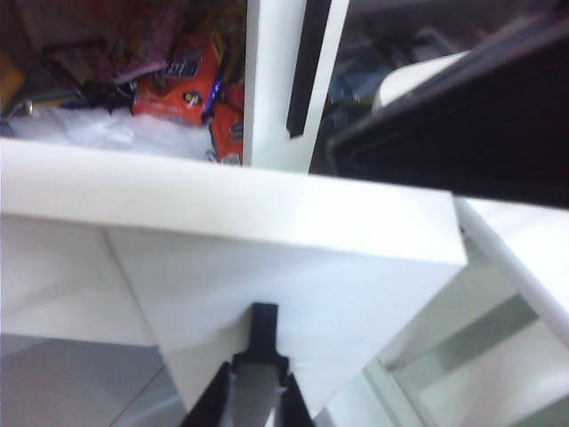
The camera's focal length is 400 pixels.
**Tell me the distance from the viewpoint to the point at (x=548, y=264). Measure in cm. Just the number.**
22.3

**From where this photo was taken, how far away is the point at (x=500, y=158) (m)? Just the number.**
0.086

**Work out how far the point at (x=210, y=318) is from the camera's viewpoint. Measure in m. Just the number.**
0.104

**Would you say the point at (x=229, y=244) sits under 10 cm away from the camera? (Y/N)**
Y

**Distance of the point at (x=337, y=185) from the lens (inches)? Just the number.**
3.3

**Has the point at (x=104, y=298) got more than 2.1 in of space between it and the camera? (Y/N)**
Y

